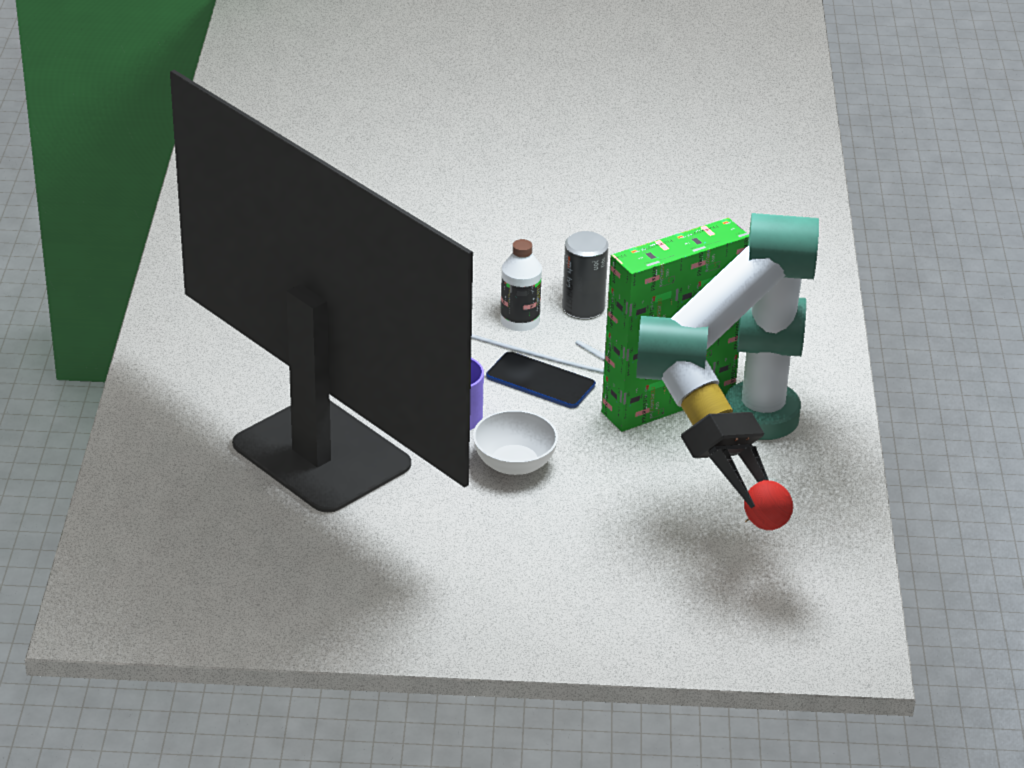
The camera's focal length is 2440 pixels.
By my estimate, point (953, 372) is 17.0ft from the camera.
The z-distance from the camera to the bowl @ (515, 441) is 11.3ft.
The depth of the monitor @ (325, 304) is 10.6ft.
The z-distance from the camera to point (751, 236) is 10.6ft.
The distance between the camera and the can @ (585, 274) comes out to 12.0ft.
